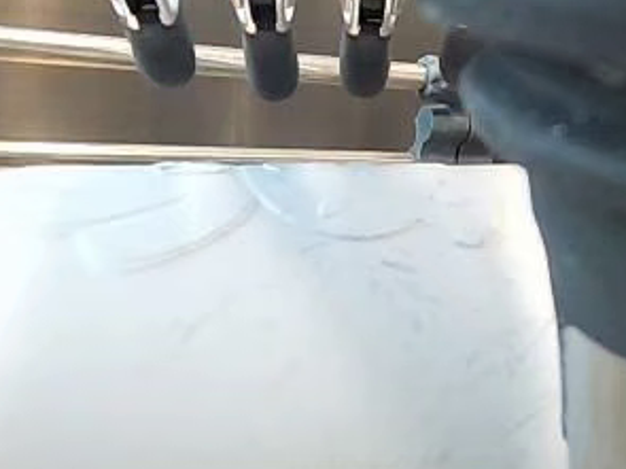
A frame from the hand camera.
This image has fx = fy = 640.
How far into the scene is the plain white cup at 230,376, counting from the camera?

3.7 inches.

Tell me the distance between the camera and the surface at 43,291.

3.9 inches.

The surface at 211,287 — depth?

3.9 inches.

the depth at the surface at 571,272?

2.5 inches.

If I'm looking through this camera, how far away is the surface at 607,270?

2.3 inches.

